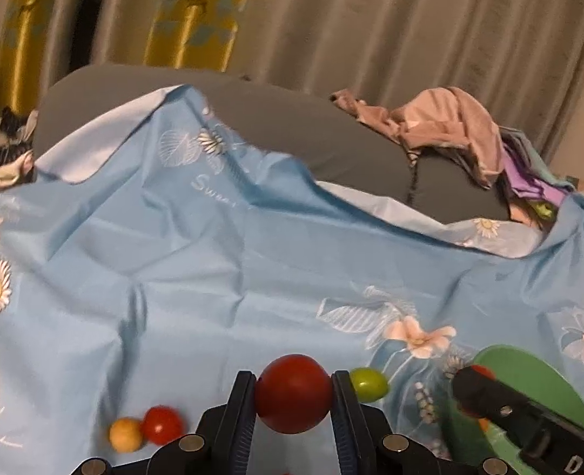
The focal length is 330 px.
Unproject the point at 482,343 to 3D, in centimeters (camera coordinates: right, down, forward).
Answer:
(28.4, 14.7, 41.9)

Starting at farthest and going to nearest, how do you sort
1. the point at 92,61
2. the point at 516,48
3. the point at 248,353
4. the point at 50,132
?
the point at 516,48, the point at 92,61, the point at 50,132, the point at 248,353

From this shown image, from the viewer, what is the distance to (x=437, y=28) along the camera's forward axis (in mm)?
901

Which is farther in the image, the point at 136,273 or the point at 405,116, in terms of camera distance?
the point at 405,116

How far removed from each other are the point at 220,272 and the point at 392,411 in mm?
226

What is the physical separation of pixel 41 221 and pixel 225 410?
41.6cm

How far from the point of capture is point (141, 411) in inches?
8.52

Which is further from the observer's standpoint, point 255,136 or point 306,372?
point 255,136

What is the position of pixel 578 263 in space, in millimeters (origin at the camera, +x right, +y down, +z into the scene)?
(700, 26, 593)

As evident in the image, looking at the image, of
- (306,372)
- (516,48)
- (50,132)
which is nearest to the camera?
(306,372)

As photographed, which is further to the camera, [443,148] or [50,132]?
[443,148]

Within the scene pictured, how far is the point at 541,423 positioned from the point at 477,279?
507mm

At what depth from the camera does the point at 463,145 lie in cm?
60.4

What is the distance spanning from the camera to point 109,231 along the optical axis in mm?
396

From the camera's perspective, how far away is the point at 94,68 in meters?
0.54

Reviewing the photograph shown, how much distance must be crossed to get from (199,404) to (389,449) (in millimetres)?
217

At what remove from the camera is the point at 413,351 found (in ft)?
1.02

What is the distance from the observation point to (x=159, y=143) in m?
0.50

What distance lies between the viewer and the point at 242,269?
389 mm

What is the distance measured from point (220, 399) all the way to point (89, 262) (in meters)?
0.20

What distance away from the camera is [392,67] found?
38.74 inches

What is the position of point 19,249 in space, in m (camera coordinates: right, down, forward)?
(-0.317, -0.003, 0.294)

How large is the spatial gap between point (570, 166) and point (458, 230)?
3.523ft
